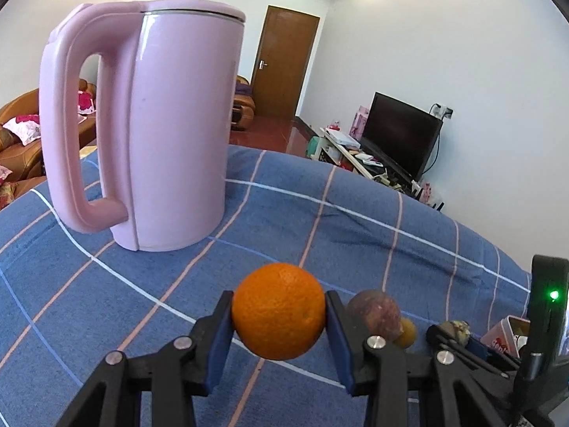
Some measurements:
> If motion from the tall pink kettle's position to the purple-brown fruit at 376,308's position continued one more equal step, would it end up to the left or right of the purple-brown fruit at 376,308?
right
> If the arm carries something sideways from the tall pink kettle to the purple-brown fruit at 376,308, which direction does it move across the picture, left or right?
right
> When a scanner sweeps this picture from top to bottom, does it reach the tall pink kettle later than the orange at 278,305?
no
